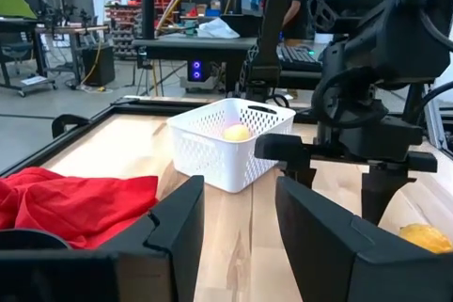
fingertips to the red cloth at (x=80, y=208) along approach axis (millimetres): 214
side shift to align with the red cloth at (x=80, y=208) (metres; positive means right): -0.170
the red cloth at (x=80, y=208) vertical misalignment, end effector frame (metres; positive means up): -0.150
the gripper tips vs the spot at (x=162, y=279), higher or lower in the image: higher
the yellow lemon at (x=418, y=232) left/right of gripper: right
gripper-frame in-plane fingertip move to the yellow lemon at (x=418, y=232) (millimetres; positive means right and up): (196, -140)
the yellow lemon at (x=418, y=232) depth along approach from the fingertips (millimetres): 156
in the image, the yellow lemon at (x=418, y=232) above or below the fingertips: below
